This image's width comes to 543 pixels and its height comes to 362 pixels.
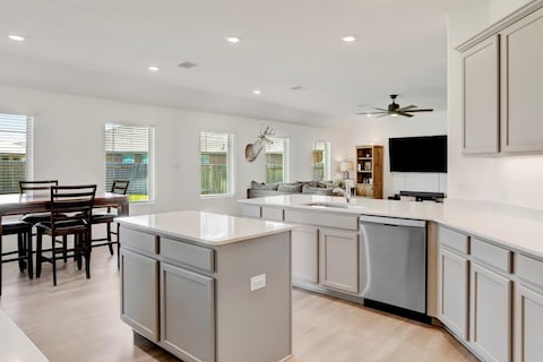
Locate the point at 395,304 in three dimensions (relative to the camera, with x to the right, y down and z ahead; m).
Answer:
(1.07, 1.06, 3.00)

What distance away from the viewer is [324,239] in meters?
3.42

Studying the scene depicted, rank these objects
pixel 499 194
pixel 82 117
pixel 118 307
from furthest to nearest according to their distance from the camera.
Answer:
1. pixel 82 117
2. pixel 118 307
3. pixel 499 194

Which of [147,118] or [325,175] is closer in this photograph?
[147,118]

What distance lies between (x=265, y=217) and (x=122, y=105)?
12.5 feet

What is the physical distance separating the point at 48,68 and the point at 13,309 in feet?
10.1

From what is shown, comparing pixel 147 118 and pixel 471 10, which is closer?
pixel 471 10

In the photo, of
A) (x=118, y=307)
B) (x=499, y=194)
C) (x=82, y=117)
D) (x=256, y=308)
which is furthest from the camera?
(x=82, y=117)

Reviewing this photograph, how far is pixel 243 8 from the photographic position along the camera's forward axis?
2.97m

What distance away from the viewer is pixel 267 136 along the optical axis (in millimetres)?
8602

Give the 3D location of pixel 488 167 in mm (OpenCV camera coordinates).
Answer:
(1842, -111, 2826)

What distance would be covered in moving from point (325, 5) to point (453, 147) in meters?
1.71

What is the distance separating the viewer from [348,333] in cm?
277

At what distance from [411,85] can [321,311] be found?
4417mm

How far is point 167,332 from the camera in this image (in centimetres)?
240

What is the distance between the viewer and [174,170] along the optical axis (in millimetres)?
7009

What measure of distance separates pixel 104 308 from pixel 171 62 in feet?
9.89

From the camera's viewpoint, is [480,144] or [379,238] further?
[379,238]

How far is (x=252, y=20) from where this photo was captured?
3.23 meters

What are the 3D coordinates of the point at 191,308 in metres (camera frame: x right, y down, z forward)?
(-0.47, 0.75, 2.20)

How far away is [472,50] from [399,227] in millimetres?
1532

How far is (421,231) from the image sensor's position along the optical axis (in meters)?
2.76

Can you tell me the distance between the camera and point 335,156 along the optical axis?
10.8 m
